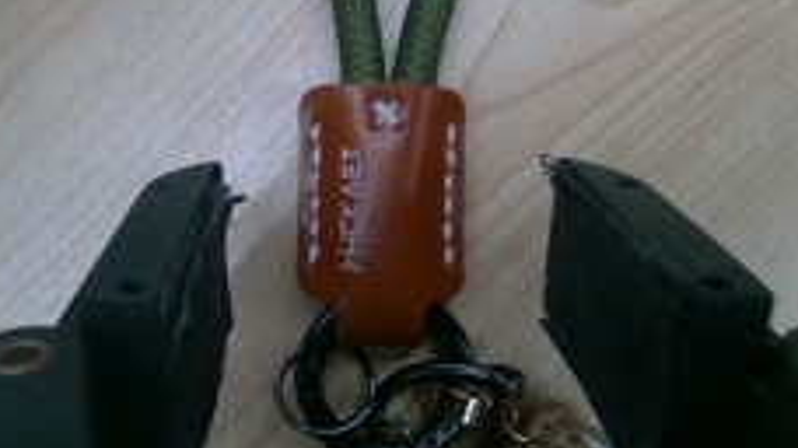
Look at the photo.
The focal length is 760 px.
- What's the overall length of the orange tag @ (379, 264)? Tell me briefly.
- 3.9 cm end to end.
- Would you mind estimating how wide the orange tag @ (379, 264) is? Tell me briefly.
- That'd be about 2.4 cm.
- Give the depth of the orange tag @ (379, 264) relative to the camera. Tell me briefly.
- It's 11.4 cm away.
